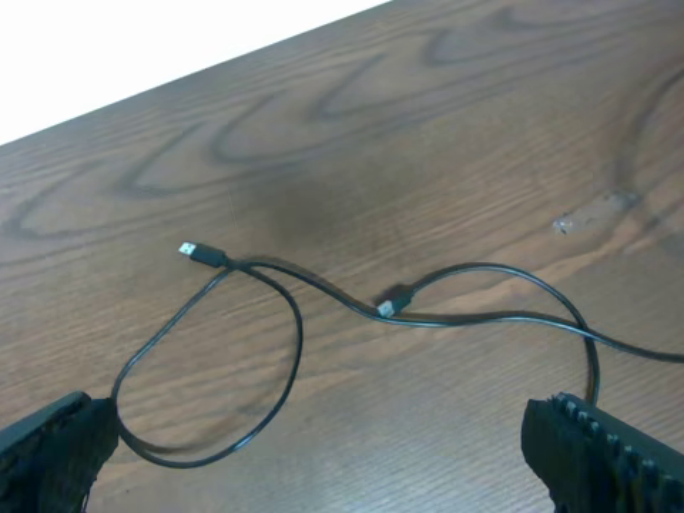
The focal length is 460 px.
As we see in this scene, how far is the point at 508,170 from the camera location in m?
0.43

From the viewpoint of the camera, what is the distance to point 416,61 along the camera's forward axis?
47.9cm

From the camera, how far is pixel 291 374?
0.37 m

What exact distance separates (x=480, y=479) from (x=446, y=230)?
201 mm

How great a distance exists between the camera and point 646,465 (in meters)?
0.07

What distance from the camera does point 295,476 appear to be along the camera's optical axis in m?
0.35

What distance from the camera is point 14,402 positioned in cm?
36.8

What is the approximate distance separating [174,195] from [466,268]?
275 millimetres

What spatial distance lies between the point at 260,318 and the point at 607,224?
314 mm

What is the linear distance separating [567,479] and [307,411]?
0.30 meters

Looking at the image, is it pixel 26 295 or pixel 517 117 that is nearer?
pixel 26 295

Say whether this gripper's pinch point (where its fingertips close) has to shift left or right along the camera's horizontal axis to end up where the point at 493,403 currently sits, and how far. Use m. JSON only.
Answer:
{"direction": "right", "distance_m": 0.123}

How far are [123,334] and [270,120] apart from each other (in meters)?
0.24

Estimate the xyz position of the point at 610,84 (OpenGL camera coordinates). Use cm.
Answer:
(26.5, 17.0, -46.5)

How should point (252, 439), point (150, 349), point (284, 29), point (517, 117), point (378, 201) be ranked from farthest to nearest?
1. point (284, 29)
2. point (517, 117)
3. point (378, 201)
4. point (150, 349)
5. point (252, 439)

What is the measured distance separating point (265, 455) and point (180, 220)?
21.9 centimetres

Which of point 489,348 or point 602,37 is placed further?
point 602,37

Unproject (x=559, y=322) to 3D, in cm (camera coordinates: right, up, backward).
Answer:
(17.6, -5.4, -38.3)

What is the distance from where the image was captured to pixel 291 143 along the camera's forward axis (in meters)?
0.45

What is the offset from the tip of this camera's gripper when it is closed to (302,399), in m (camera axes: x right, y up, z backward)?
(-0.027, -0.080, -0.272)

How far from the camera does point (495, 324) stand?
0.39m

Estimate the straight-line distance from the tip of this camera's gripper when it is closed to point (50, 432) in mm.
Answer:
48

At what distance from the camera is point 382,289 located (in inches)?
15.62

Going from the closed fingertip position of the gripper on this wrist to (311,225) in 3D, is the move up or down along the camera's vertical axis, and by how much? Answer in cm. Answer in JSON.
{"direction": "up", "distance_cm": 6.1}

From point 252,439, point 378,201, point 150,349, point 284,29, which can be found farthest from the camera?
point 284,29

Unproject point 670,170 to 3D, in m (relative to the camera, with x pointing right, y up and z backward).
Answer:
(0.299, 0.079, -0.431)

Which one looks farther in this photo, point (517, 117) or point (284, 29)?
point (284, 29)
